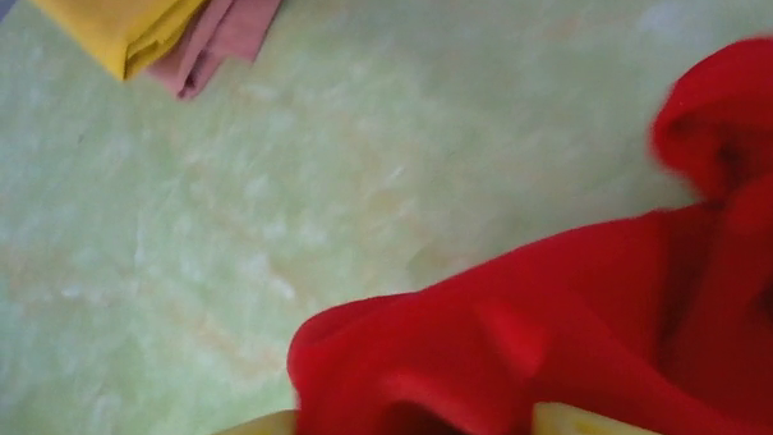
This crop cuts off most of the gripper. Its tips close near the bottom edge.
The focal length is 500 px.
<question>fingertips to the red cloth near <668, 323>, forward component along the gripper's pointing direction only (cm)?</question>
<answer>~6.8 centimeters</answer>
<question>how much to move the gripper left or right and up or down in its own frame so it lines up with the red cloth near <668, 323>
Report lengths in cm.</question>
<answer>right: 8.3 centimeters, then down: 2.3 centimeters</answer>
